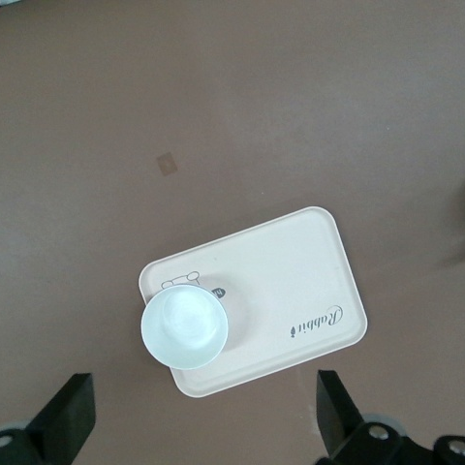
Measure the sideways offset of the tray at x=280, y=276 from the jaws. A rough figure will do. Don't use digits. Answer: right eight centimetres
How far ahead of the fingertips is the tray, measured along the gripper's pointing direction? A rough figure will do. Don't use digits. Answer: forty centimetres
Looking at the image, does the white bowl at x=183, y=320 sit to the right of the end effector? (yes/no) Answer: no
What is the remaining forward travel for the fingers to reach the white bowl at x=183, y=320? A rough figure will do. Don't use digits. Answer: thirty-eight centimetres
